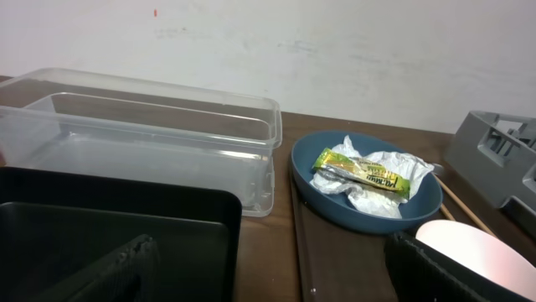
The yellow-green snack wrapper right or left of gripper?
right
gripper moves left: farther from the dark blue plate near column 333, row 205? Yes or no?
yes
How should the gripper move sideways to line up with the white tissue: to the left or to the right?
right
